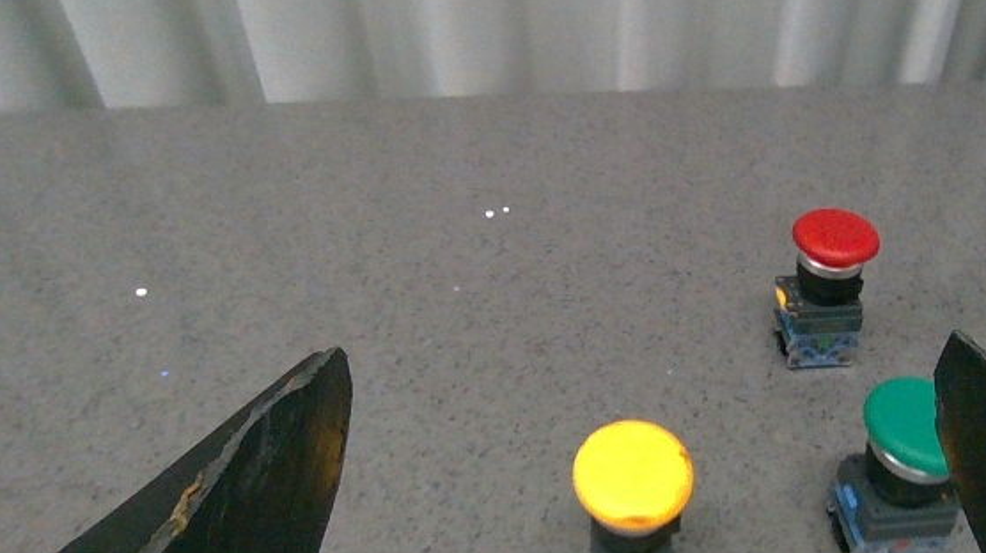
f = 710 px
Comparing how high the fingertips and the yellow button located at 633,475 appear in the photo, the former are higher.
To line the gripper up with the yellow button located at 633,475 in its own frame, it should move 0.013 metres to the right and 0.114 metres down.
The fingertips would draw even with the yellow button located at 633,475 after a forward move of 0.076 metres.
